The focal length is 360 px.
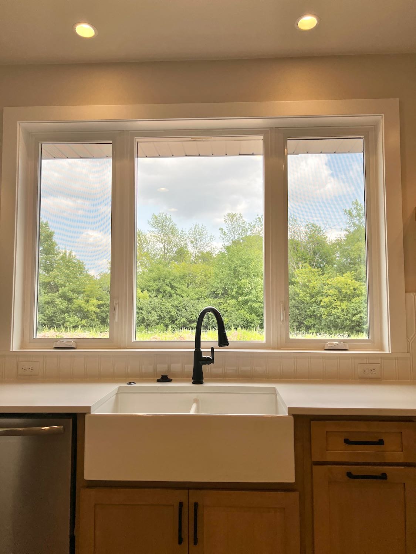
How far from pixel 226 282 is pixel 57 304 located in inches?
40.9

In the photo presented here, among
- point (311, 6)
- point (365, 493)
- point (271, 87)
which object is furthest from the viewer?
point (271, 87)

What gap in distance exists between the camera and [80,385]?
6.21 feet

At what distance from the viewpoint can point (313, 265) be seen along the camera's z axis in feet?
7.06

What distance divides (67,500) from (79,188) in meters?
1.68

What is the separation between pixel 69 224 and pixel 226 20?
1.42 metres

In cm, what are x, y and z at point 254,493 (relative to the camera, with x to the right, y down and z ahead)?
(18, 83, 138)

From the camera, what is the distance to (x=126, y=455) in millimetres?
1404

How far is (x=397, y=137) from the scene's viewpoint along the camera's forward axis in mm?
2037

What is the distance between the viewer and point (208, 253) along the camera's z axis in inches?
87.6

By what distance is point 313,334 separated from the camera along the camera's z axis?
2131 mm

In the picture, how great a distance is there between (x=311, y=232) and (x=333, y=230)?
0.13 meters

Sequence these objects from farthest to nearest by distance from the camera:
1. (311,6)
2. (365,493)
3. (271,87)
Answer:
1. (271,87)
2. (311,6)
3. (365,493)

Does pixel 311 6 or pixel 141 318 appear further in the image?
pixel 141 318

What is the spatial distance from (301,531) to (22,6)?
8.64 feet

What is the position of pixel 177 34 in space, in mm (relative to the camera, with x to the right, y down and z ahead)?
(-162, -1281, 1916)

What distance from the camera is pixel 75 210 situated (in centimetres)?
226

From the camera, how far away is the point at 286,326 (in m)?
2.13

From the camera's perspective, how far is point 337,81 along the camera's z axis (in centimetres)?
207

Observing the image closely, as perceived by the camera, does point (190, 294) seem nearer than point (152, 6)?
No

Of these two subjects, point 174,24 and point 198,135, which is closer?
point 174,24

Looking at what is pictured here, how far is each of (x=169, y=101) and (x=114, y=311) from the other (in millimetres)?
1278

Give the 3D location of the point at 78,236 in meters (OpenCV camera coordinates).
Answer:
(-0.80, -0.25, 2.24)
